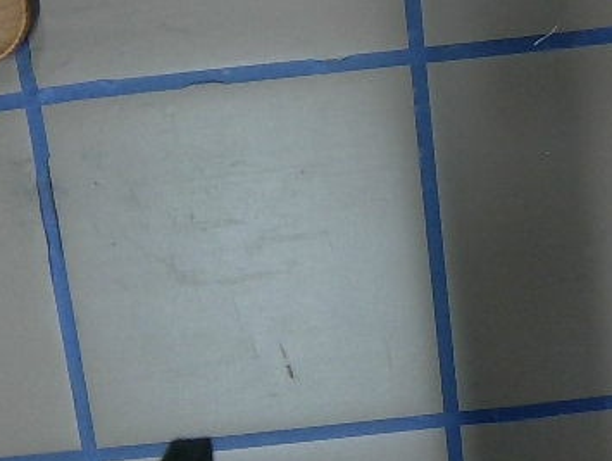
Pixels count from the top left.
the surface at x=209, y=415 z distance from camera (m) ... 0.55
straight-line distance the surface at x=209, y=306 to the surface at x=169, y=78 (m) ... 0.15
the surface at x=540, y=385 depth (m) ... 0.52
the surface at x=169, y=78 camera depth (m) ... 0.50
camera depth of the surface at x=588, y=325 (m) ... 0.51
